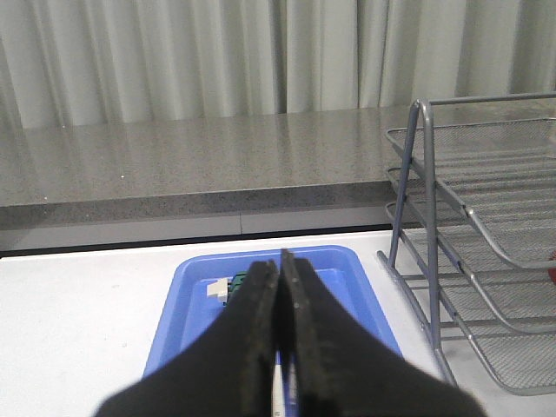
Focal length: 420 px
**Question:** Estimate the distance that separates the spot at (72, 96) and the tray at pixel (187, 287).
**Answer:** Estimated: 83.7 centimetres.

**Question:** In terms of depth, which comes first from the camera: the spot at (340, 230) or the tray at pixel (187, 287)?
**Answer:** Closer: the tray at pixel (187, 287)

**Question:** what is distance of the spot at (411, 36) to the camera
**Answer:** The spot at (411, 36) sits about 120.3 centimetres away.

